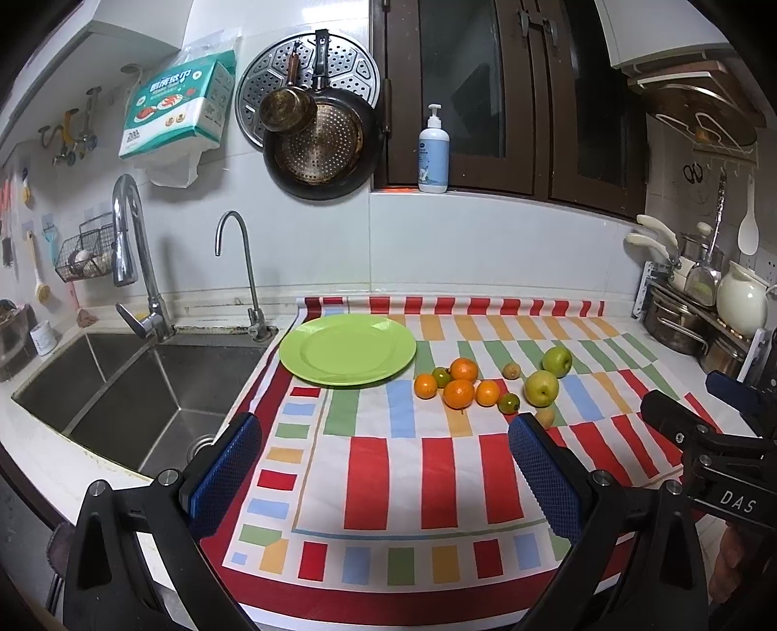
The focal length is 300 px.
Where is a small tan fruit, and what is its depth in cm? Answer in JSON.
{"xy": [511, 371], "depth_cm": 41.0}
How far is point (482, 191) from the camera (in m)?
0.584
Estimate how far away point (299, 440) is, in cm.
31.8
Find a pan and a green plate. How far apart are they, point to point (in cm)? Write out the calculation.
Pan: at (325, 160), depth ≈ 46.0 cm
Green plate: at (349, 349), depth ≈ 48.8 cm
Difference across the image ≈ 33.4 cm
Depth difference = 48.8 − 46.0 = 2.8 cm
Distance = √(difference across the image² + depth difference²) = √(33.4² + 2.8²) = 33.5 cm
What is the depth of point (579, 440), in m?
0.296
